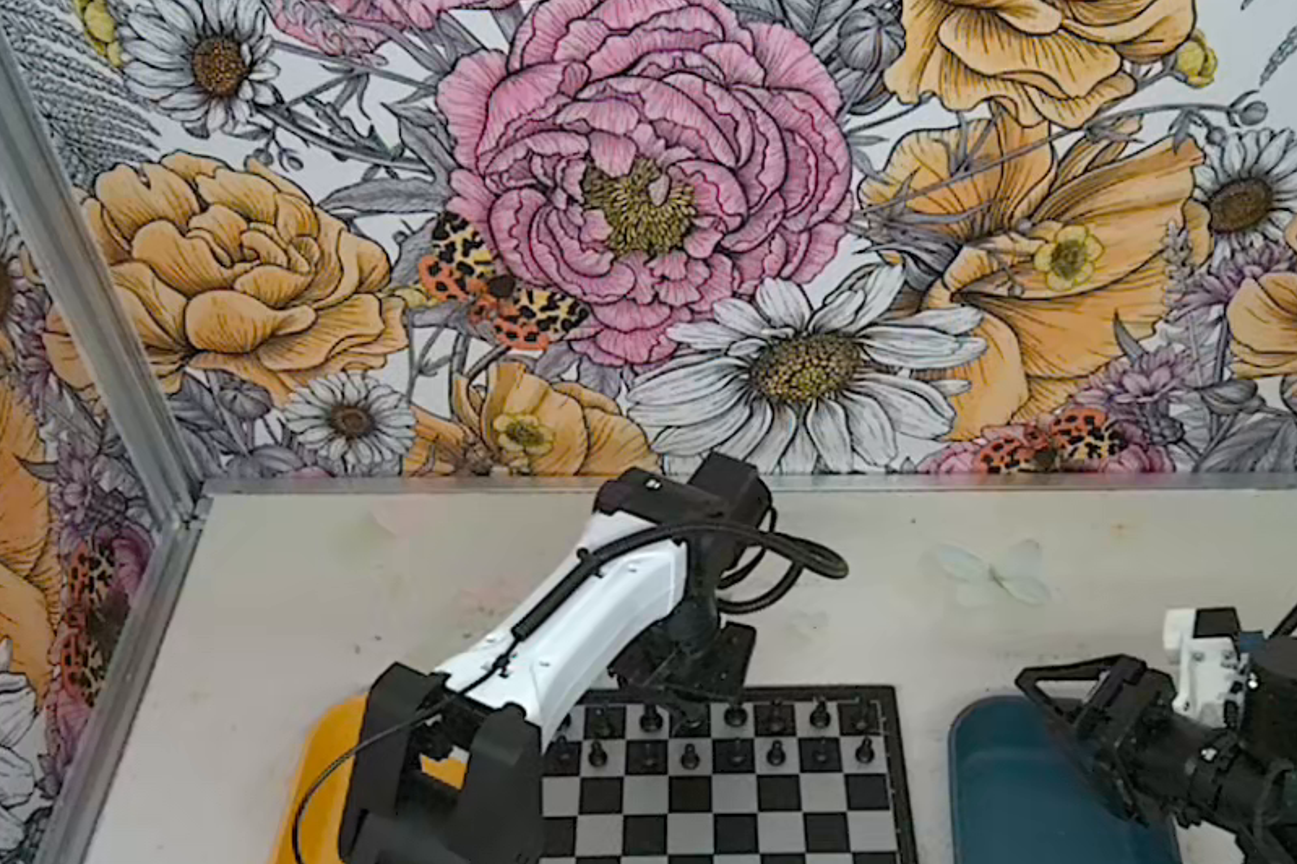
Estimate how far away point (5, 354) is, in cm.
98.7
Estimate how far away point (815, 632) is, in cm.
112.3
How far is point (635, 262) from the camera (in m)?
1.08
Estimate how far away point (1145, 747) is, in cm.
77.9
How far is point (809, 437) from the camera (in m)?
1.24
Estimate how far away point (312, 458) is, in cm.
126.3
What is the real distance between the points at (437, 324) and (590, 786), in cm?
45.3
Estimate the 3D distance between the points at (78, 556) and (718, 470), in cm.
61.3
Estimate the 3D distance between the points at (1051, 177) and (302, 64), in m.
0.60
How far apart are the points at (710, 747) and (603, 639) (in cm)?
34.0
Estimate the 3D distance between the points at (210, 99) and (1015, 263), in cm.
67.6
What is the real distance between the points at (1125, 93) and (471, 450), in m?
0.68
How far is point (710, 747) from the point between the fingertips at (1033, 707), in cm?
27.6
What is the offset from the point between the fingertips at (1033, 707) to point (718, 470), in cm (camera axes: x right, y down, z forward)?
-22.2, -16.8, 0.2
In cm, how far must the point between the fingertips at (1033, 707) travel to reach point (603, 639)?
34.0
